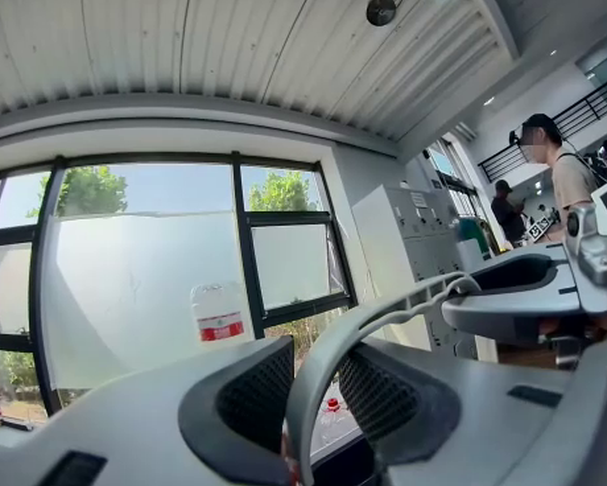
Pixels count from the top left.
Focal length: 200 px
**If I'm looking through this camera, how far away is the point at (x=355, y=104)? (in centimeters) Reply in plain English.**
The camera is separated from the point at (x=355, y=104) by 178.5 cm.

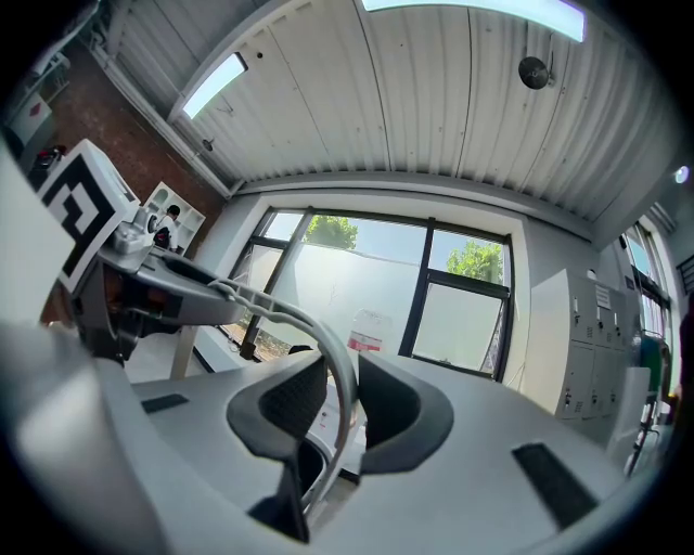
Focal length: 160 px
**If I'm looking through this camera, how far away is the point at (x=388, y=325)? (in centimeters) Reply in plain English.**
The camera is separated from the point at (x=388, y=325) by 92.9 cm.

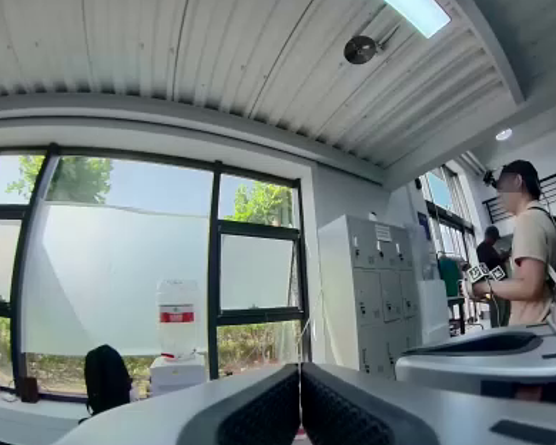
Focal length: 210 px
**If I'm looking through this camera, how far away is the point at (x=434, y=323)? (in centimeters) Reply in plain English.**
The camera is separated from the point at (x=434, y=323) by 170.4 cm.

